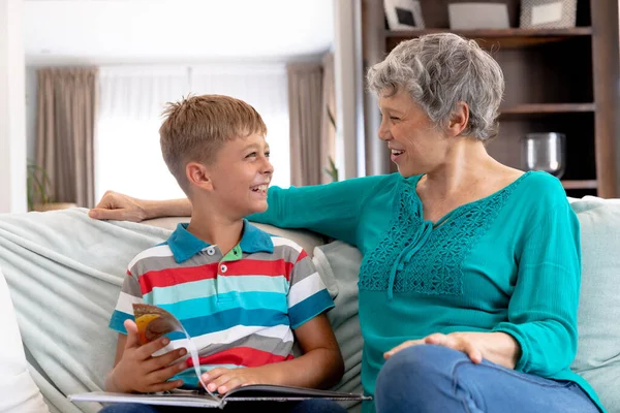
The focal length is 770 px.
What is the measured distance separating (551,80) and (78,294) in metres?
2.97

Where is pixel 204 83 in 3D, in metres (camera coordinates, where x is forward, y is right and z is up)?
(9.30, -1.27, 1.48)

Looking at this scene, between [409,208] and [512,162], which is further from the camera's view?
[512,162]

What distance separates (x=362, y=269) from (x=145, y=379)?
1.54 feet

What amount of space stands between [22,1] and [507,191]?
3.30 metres

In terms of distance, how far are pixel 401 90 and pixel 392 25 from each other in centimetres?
211

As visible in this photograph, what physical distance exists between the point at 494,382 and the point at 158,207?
958mm

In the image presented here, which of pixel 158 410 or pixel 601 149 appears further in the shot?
pixel 601 149

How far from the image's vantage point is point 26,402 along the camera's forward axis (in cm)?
141

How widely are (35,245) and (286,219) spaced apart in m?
0.54

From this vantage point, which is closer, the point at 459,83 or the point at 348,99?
the point at 459,83

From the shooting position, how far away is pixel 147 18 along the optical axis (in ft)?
24.2

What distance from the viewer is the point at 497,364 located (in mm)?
1090

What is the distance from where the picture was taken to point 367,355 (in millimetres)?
1504

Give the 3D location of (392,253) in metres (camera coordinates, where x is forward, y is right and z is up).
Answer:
(1.47, 0.16, -0.09)

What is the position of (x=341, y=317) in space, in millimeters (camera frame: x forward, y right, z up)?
(1649, 67, -237)

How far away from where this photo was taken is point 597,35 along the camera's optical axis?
3.60m

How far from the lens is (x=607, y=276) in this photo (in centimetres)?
148

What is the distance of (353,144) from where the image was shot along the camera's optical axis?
3.78m

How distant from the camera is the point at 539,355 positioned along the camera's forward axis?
117cm

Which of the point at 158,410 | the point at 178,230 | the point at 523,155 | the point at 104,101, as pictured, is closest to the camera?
the point at 158,410

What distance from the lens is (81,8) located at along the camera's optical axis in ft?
23.1

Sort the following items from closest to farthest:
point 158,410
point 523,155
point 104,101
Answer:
point 158,410 → point 523,155 → point 104,101
